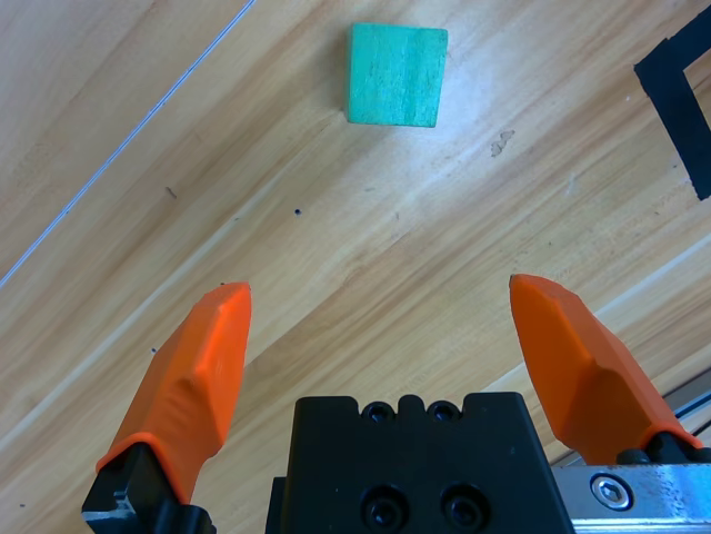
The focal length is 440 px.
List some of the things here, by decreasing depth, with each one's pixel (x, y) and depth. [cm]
1. black tape: [661, 75], 23.7 cm
2. green wooden cube: [396, 73], 18.7 cm

